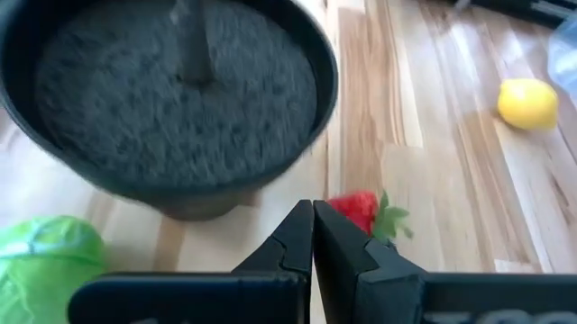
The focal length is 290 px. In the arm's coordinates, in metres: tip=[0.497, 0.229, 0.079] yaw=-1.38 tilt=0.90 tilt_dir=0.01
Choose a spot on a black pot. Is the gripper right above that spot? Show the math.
Black pot: at (32, 18)
Going straight down, the gripper lands at: (280, 261)
Error right in the picture ~ -0.114 m
Error up in the picture ~ 0.066 m
Picture right, in the arm's axes = (cos(yaw), sin(yaw)) = (cos(-1.38), sin(-1.38)) = (0.190, -0.982)
Picture up, in the arm's axes = (-sin(yaw), cos(yaw)) = (0.982, 0.190)
Move = error right * picture right + error up * picture up = -0.114 * (0.190, -0.982) + 0.066 * (0.982, 0.190) = (0.043, 0.124) m
Target = tip + move = (0.497, 0.229) + (0.043, 0.124) = (0.540, 0.353) m
Length of the move = sqrt(0.043**2 + 0.124**2) = 0.131 m
Lined up (within 0.02 m)? 0.131 >= 0.02, so no
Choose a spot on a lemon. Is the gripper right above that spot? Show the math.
Lemon: at (527, 103)
Going straight down, the gripper lands at: (280, 261)
Error right in the picture ~ 0.231 m
Error up in the picture ~ 0.148 m
Picture right, in the arm's axes = (cos(yaw), sin(yaw)) = (cos(-1.38), sin(-1.38)) = (0.190, -0.982)
Picture up, in the arm's axes = (-sin(yaw), cos(yaw)) = (0.982, 0.190)
Move = error right * picture right + error up * picture up = 0.231 * (0.190, -0.982) + 0.148 * (0.982, 0.190) = (0.189, -0.199) m
Target = tip + move = (0.497, 0.229) + (0.189, -0.199) = (0.686, 0.030) m
Length of the move = sqrt(0.189**2 + (-0.199)**2) = 0.274 m
Lined up (within 0.02 m)? 0.274 >= 0.02, so no
